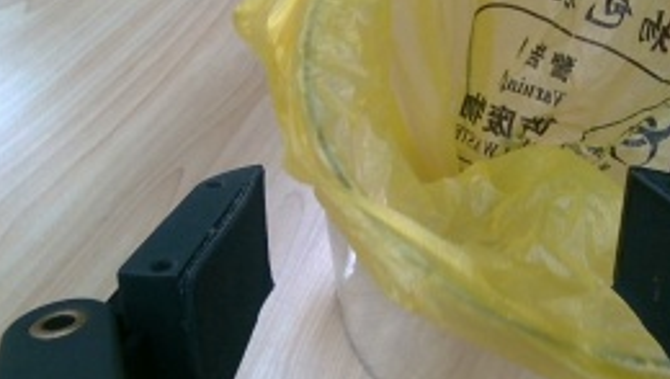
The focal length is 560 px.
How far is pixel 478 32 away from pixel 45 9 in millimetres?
309

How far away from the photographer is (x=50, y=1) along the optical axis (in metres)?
0.389

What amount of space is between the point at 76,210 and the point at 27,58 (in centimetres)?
12.1

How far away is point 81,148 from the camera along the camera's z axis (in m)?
0.326

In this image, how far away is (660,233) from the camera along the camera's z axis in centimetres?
8.3

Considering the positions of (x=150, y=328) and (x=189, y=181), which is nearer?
(x=150, y=328)

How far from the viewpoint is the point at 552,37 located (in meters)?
0.199

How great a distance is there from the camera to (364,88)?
14.7cm

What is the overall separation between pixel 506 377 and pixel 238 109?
21.0 cm

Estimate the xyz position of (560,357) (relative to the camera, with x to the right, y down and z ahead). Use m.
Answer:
(0.049, 0.036, 0.117)

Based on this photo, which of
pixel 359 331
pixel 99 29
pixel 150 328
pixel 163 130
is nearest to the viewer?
pixel 150 328

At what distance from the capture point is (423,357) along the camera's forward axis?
26.0 centimetres

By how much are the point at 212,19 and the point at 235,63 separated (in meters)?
0.044

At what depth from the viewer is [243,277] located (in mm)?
91

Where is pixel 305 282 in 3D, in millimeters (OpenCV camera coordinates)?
(-14, 46, 282)

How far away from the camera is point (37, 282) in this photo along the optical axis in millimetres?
285

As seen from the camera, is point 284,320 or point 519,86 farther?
point 284,320
